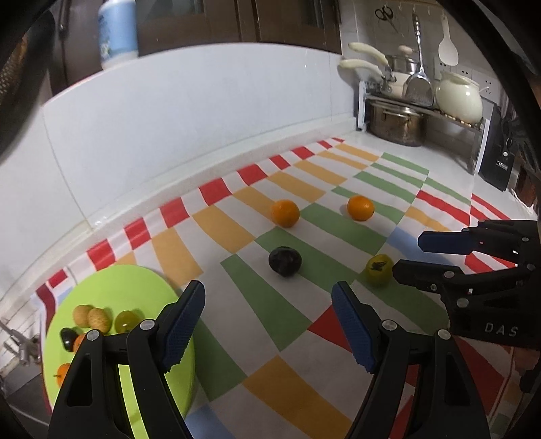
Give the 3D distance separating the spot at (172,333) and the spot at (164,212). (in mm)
Somewhere around 250 mm.
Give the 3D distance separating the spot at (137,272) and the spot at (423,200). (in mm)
Somewhere around 414 mm.
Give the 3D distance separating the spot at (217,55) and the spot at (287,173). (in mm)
Somewhere around 241 mm.
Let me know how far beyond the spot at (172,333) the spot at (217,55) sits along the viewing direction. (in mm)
Around 160 mm, I think.
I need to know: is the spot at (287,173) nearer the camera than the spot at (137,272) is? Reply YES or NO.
NO.
